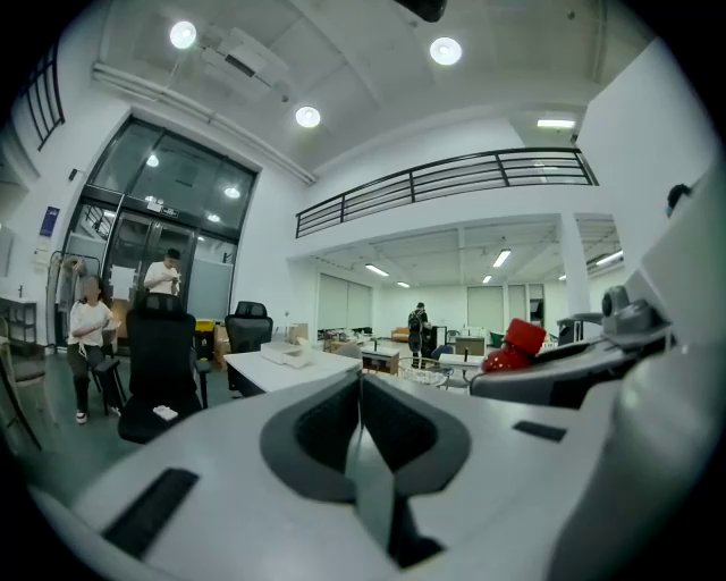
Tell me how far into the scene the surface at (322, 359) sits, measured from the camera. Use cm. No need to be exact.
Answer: approx. 115cm
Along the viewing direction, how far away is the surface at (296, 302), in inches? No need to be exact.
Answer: approx. 166in
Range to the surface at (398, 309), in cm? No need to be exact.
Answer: approx. 767cm
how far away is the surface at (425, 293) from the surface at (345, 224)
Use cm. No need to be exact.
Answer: approx. 536cm
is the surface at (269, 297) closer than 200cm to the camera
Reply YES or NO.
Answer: NO
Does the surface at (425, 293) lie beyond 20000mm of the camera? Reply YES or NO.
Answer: NO
